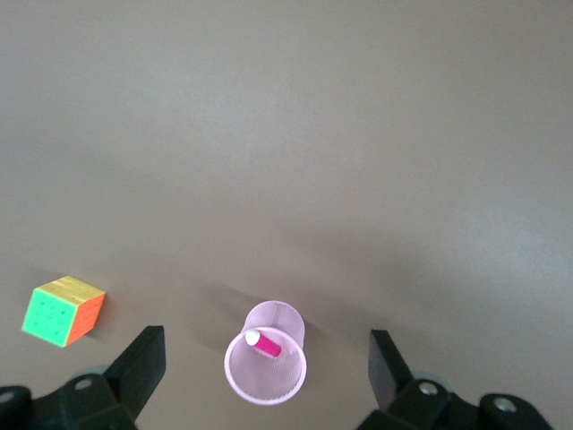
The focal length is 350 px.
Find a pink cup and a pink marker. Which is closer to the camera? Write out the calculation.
Pink cup: pixel (265, 360), depth ≈ 45.4 cm
Pink marker: pixel (255, 338), depth ≈ 35.7 cm
Depths: 35.7 < 45.4
Answer: pink marker
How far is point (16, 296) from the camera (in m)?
0.492
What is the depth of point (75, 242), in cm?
47.8
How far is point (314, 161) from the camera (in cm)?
44.4
